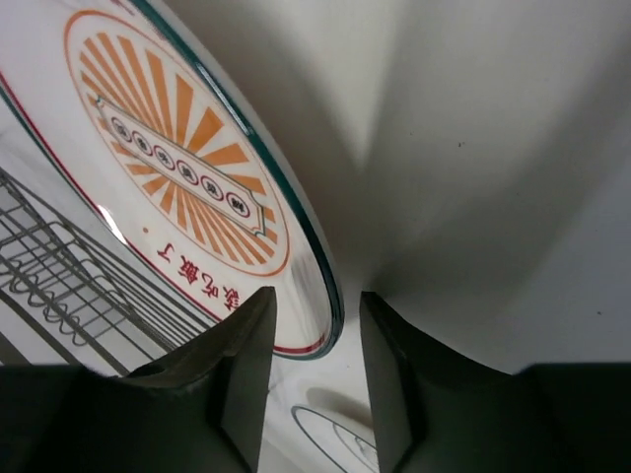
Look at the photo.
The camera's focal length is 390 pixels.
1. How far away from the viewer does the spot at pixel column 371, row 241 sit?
12.0 centimetres
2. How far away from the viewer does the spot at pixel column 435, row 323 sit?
12.9 centimetres
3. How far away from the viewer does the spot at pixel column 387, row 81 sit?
7.9 centimetres
